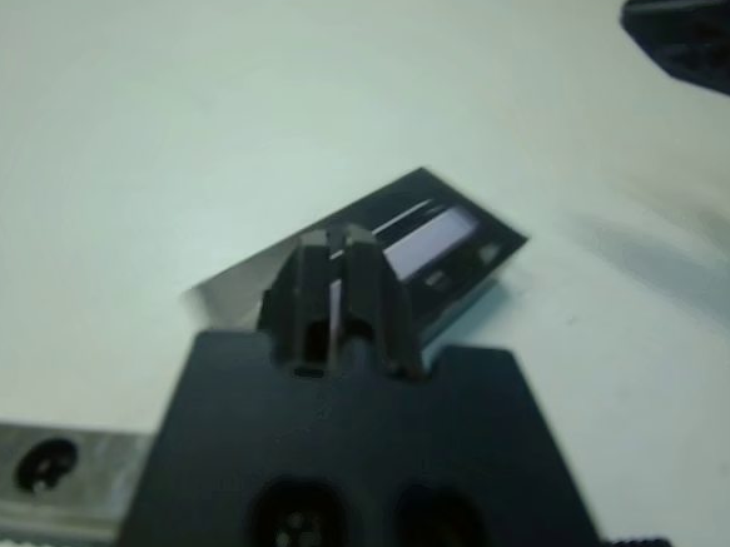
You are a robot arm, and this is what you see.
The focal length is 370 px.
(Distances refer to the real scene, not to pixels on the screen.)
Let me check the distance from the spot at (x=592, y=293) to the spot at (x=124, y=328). 17.9cm
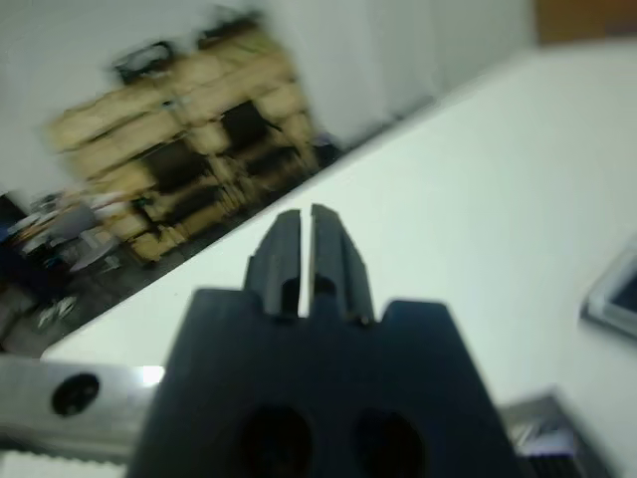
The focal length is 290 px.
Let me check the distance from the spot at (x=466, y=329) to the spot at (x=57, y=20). 350.7cm
